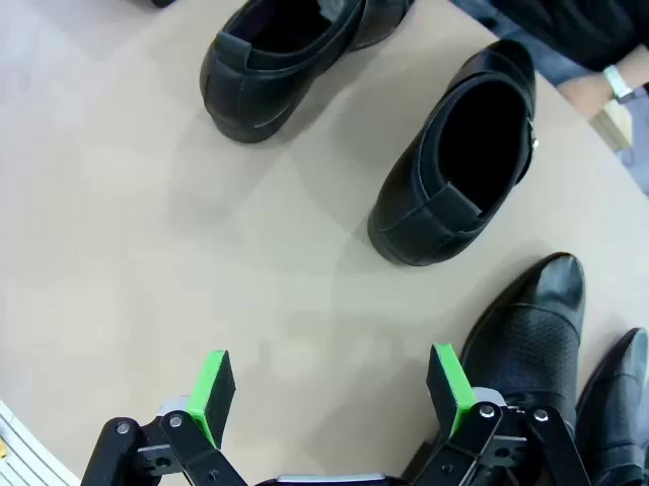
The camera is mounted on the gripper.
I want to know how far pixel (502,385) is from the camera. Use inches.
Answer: about 8.8 inches
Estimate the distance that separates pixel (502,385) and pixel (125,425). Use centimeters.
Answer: about 23.1 centimeters
